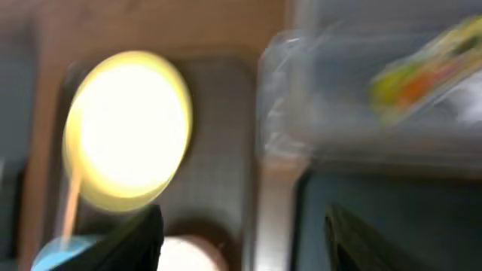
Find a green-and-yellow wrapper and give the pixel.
(425, 71)

